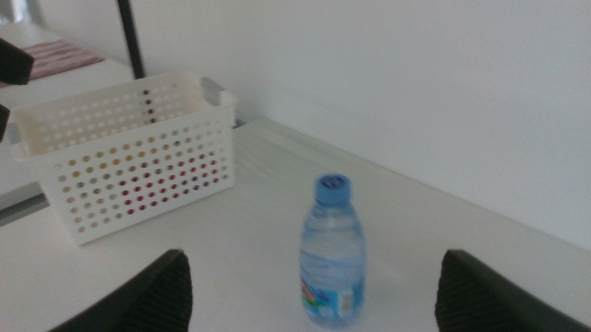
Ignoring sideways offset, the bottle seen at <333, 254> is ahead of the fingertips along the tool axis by 0.215 m.
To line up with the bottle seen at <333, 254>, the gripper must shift right.
